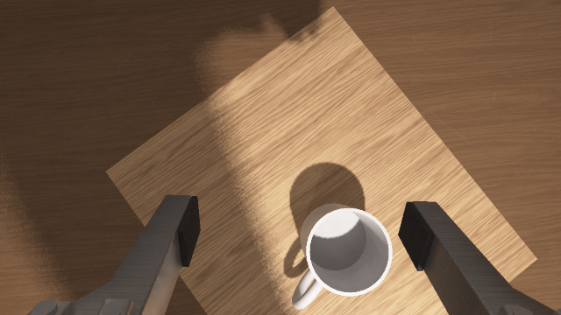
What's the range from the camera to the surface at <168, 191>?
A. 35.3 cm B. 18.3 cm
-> A. 35.3 cm
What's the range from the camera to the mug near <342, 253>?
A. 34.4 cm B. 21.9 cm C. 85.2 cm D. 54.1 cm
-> A. 34.4 cm
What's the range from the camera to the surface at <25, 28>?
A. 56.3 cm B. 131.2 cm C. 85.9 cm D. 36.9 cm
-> D. 36.9 cm
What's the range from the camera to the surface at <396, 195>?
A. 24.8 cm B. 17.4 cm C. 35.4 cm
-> C. 35.4 cm
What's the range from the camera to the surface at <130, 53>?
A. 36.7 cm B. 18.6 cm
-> A. 36.7 cm
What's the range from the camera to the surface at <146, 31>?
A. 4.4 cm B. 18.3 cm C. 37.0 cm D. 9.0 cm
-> C. 37.0 cm
